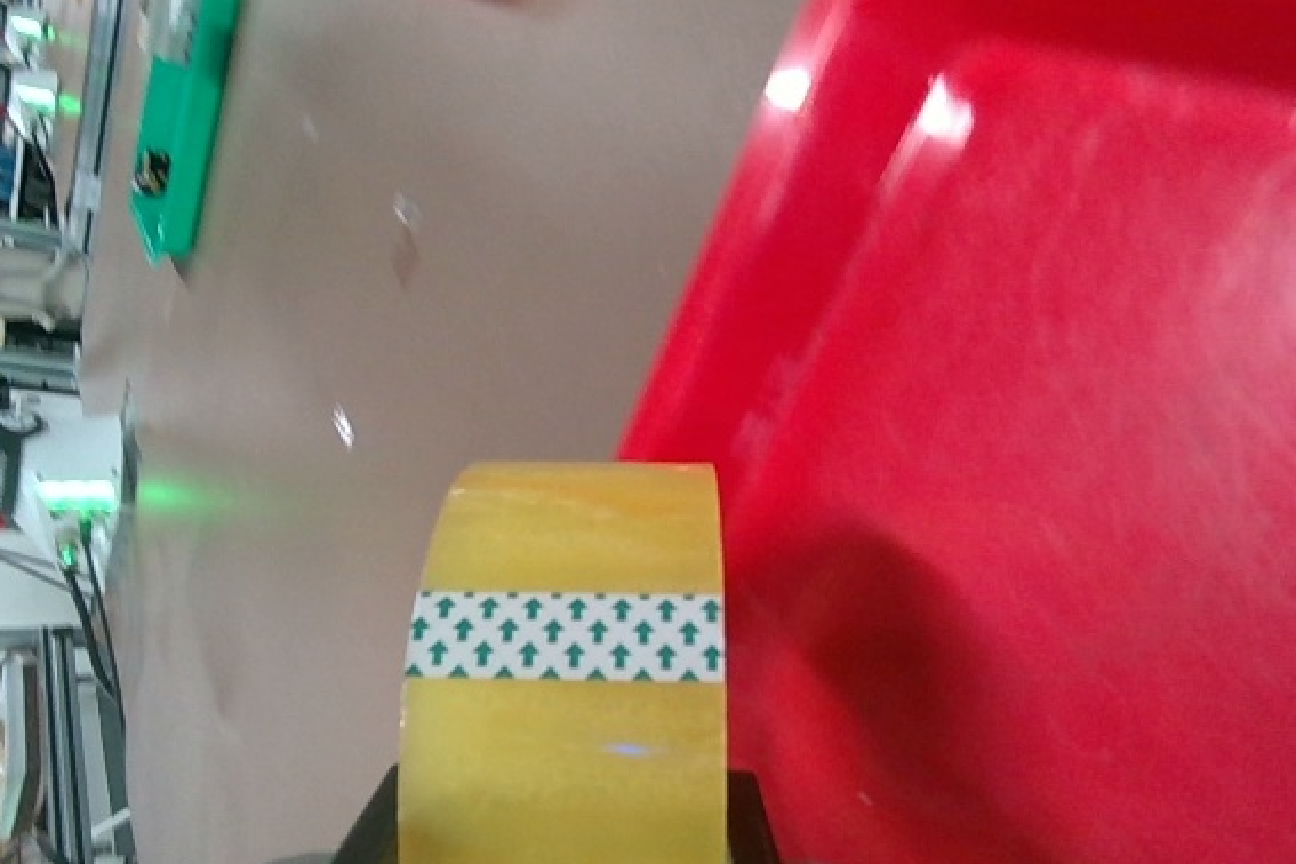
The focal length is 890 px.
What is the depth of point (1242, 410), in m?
0.156
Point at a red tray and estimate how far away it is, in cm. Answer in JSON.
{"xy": [1009, 364], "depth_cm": 19.2}
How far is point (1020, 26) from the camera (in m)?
0.190
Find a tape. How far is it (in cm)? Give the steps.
Position in the image: (563, 801)
Edges: (403, 748), (723, 748)
Size in pixels = 723 − 403 = 320 px
Actual size ≈ 4.6 cm
Depth = focal length × actual size / size in pixels = 890 × 4.6 / 320 = 12.8 cm
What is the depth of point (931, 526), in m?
0.204
